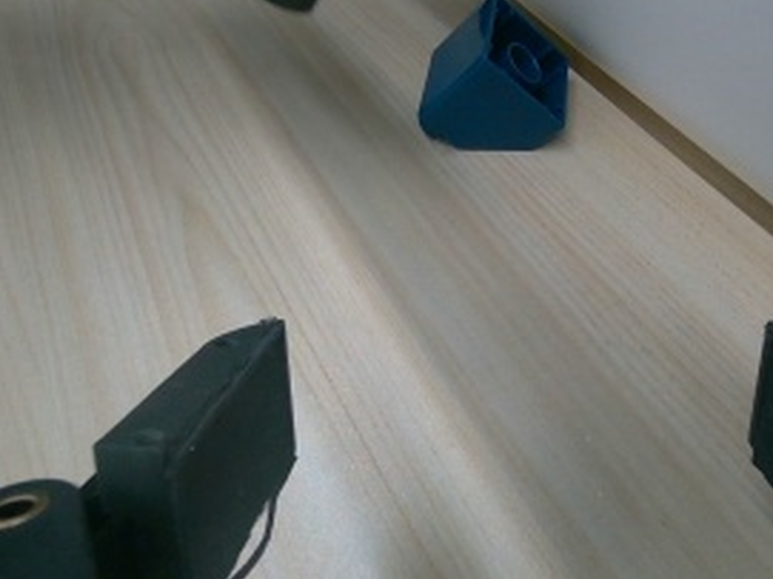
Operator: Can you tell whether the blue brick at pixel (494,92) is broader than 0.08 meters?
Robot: no
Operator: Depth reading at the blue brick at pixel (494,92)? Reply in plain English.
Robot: Judging by eye, the blue brick at pixel (494,92) is 0.173 meters from the camera.
